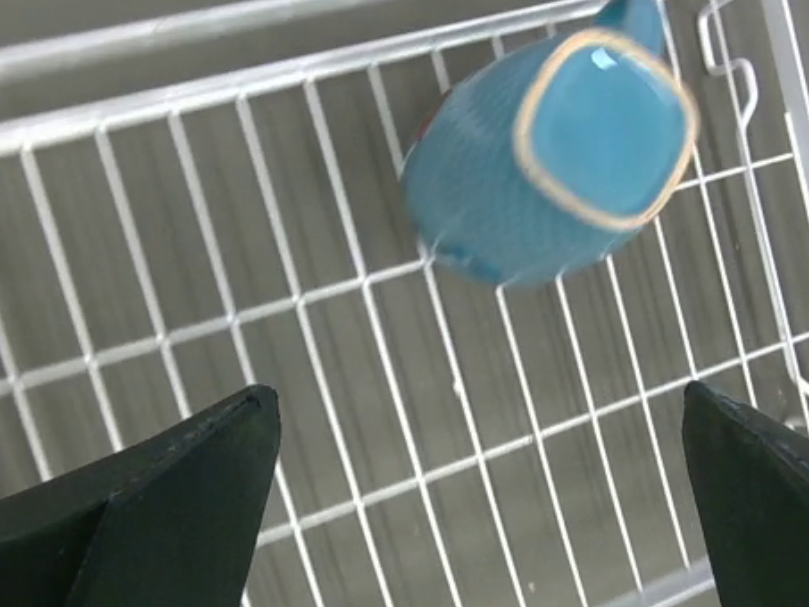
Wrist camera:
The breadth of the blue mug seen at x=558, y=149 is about 6.3cm.
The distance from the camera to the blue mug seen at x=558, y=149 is 18.7cm.
